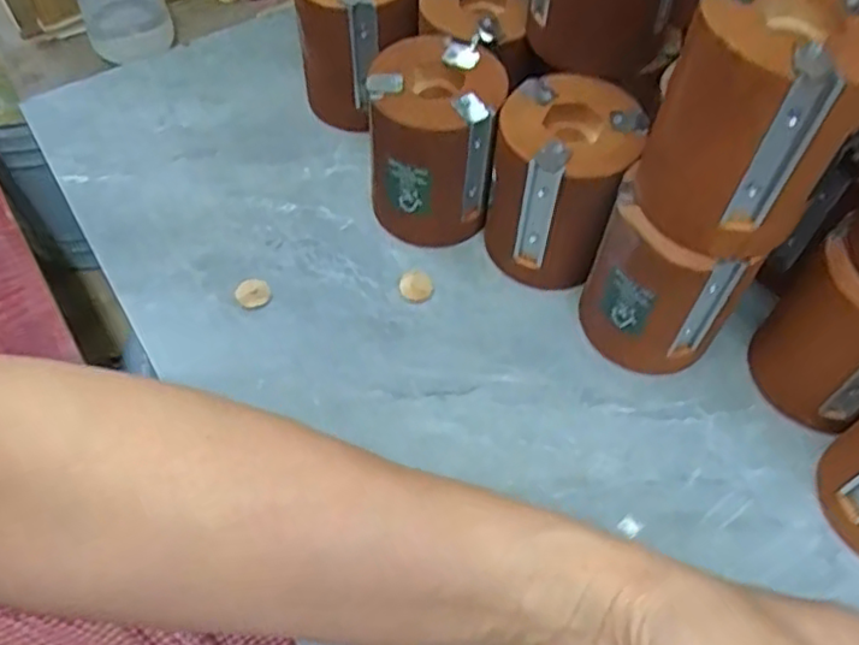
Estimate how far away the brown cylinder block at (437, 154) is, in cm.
45.1
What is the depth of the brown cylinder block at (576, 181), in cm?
43.3
